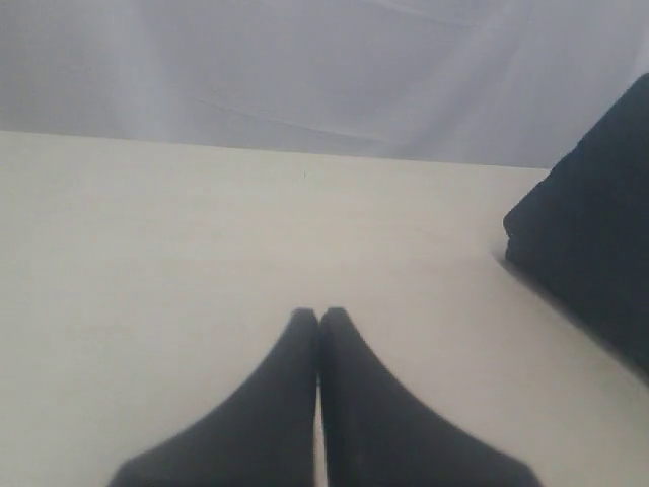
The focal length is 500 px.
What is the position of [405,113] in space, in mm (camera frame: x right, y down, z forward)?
(179, -234, 1086)

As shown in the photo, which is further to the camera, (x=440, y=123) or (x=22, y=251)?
(x=440, y=123)

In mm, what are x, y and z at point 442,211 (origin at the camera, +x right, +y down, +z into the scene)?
(145, -11, 602)

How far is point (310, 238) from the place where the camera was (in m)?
0.50

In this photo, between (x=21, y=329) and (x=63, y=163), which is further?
(x=63, y=163)

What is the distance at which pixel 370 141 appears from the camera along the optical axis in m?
1.10

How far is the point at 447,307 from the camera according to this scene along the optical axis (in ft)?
1.42

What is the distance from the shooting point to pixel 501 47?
1060 mm

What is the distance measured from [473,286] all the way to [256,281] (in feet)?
0.66

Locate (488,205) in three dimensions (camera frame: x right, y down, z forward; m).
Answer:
(0.211, -0.020, 0.639)

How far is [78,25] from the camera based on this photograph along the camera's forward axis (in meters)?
0.79

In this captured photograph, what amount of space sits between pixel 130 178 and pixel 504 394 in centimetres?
42.9

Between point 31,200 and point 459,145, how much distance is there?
3.008 ft

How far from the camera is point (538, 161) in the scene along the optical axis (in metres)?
1.23

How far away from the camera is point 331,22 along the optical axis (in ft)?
3.07

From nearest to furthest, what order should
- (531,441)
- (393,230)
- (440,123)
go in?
(531,441), (393,230), (440,123)

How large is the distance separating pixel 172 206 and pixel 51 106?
18.88 inches

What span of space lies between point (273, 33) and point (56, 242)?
0.61 metres

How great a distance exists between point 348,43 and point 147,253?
2.219 feet

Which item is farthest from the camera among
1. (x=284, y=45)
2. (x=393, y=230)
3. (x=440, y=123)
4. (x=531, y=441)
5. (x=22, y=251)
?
(x=440, y=123)

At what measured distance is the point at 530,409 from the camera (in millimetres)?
348

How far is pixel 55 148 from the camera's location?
58.4cm
